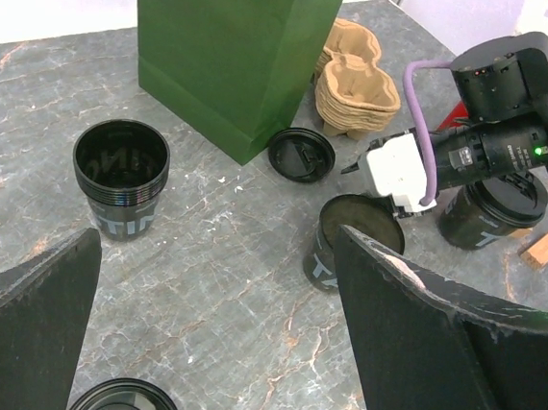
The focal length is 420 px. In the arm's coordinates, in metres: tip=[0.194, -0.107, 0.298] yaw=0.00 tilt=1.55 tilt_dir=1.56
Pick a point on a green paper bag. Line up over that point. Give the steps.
Green paper bag: at (239, 40)
Spot straight below the gripper: (171, 403)
Offset right in the picture ≈ 0.043 m
Offset up in the picture ≈ 0.315 m
Picture right, in the arm's axes = (cos(yaw), sin(yaw)) = (cos(0.00), sin(0.00)) = (1.000, 0.000)
Picture up, in the arm's axes = (-sin(yaw), cos(yaw)) = (0.000, 1.000)
Move = offset right * picture right + offset up * picture up = 0.043 * (1.000, 0.000) + 0.315 * (0.000, 1.000) = (0.043, 0.315) m
Goal = tip + move = (0.194, -0.107) + (0.043, 0.315) = (0.237, 0.208) m
Distance to move = sqrt(0.043^2 + 0.315^2) = 0.318 m
Lined up before the move (within 0.02 m)? 0.318 >= 0.02, so no
